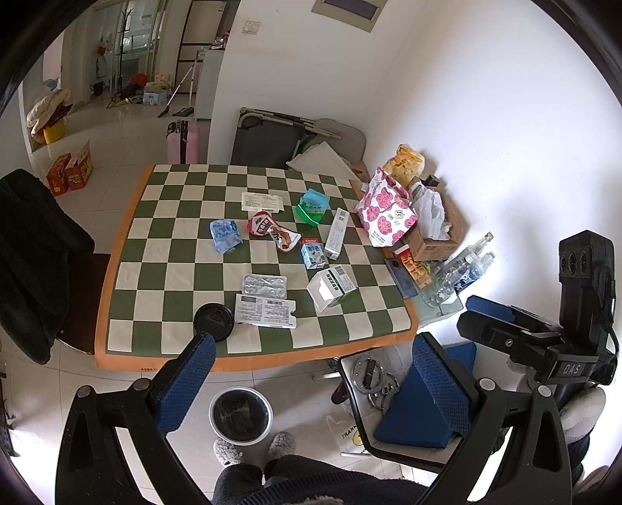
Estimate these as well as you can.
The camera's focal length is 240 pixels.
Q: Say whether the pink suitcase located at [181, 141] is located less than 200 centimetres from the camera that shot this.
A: Yes
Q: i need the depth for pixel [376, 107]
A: ~124.2 centimetres
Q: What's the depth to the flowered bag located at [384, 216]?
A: ~75.7 centimetres
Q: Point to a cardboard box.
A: [440, 245]
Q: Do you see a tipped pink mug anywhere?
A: No
